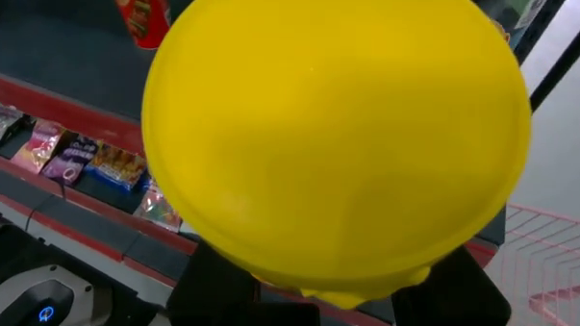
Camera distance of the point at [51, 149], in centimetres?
approx. 88.2 centimetres
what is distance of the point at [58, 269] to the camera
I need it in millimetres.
approx. 406 millimetres
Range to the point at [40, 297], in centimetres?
approx. 39.1 centimetres
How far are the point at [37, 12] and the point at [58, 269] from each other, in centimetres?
approx. 45.6 centimetres
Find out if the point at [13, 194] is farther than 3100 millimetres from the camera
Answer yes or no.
no
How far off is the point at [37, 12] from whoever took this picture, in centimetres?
approx. 57.2 centimetres
